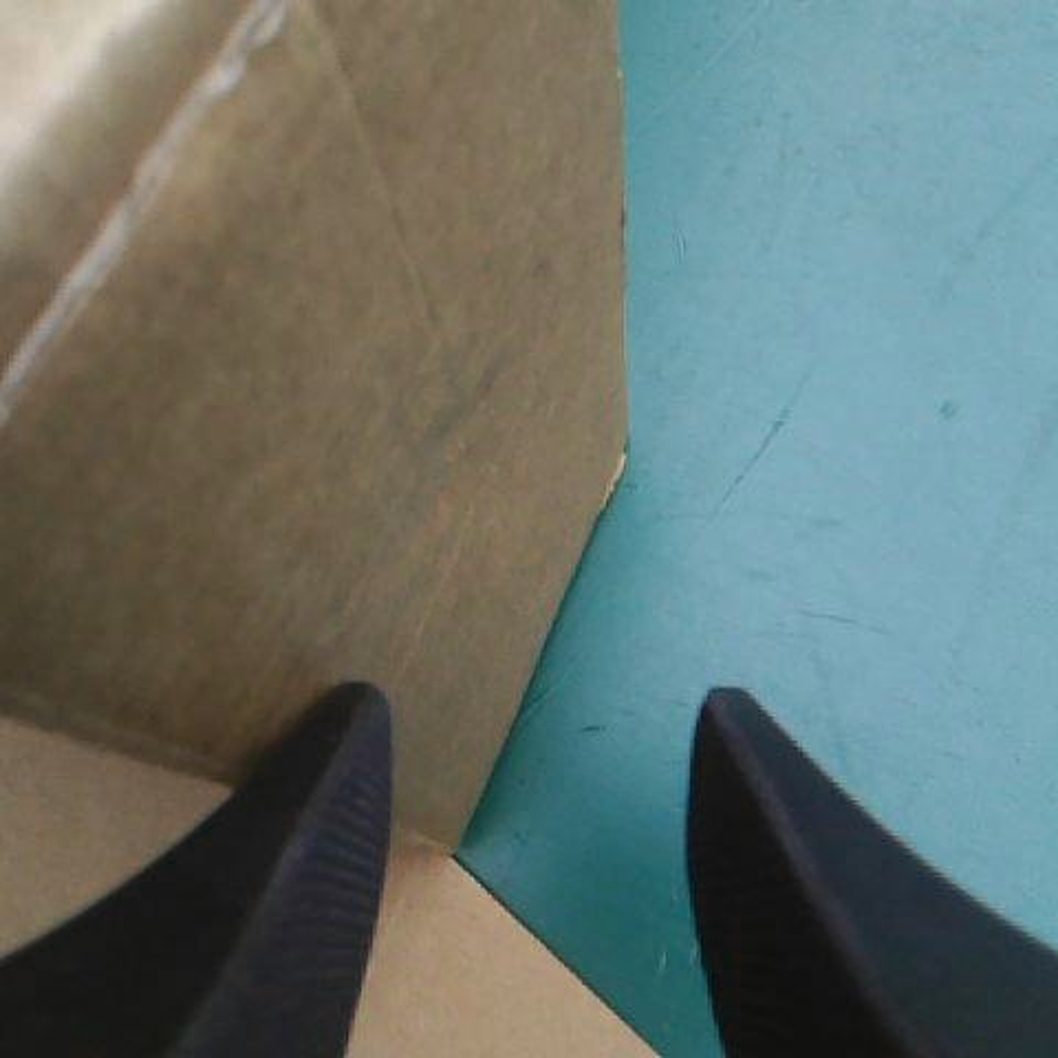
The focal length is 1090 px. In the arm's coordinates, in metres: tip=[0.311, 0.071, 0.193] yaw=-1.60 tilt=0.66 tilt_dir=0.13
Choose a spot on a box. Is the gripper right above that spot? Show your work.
Box: pixel (267, 397)
Going straight down, the gripper lands at: (590, 784)
Gap right in the picture ≈ -0.016 m
Gap up in the picture ≈ 0.025 m
Picture right, in the arm's axes = (cos(yaw), sin(yaw)) = (cos(-1.60), sin(-1.60)) = (-0.029, -1.000)
Picture up, in the arm's axes = (-sin(yaw), cos(yaw)) = (1.000, -0.029)
Move = gap right * picture right + gap up * picture up = -0.016 * (-0.029, -1.000) + 0.025 * (1.000, -0.029) = (0.025, 0.015) m
New position = tip + move = (0.311, 0.071) + (0.025, 0.015) = (0.336, 0.086) m
Distance to move = sqrt(0.025^2 + 0.015^2) = 0.029 m
Lined up (within 0.02 m)? 0.029 >= 0.02, so no
